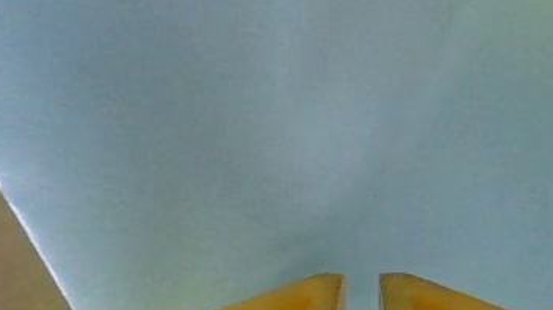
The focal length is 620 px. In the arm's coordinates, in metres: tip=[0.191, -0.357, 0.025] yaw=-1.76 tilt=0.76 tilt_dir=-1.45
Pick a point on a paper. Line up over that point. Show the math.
Paper: at (237, 72)
Where the gripper would land: (307, 228)
Offset right in the image ≈ -0.013 m
Offset up in the image ≈ 0.030 m
Image right, in the arm's axes = (cos(yaw), sin(yaw)) = (cos(-1.76), sin(-1.76)) = (-0.188, -0.982)
Image up, in the arm's axes = (-sin(yaw), cos(yaw)) = (0.982, -0.188)
Move = offset right × image right + offset up × image up = -0.013 × (-0.188, -0.982) + 0.030 × (0.982, -0.188) = (0.032, 0.007) m
Target = tip + move = (0.191, -0.357) + (0.032, 0.007) = (0.223, -0.350) m
Length of the move = √(0.032² + 0.007²) = 0.033 m
Lined up before the move (within 0.02 m)? 0.033 ≥ 0.02, so no
